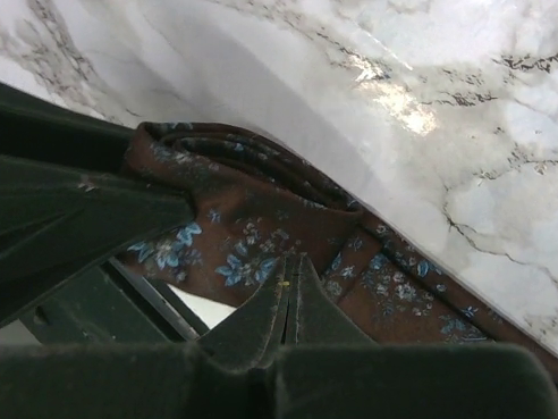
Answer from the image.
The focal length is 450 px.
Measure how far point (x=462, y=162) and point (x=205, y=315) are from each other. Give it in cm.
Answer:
Around 16.5 cm, point to point.
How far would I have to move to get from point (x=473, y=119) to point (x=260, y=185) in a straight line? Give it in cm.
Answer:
That's roughly 7.4 cm.
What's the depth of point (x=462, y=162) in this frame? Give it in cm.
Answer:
Its depth is about 15.0 cm.
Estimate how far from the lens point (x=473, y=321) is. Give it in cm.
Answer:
Roughly 16.2 cm.
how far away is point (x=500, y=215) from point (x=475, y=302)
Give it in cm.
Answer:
It's about 3.6 cm.
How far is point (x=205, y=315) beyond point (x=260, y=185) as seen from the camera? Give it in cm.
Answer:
Something like 10.2 cm.
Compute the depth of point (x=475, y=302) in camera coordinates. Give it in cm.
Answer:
About 16.2 cm.
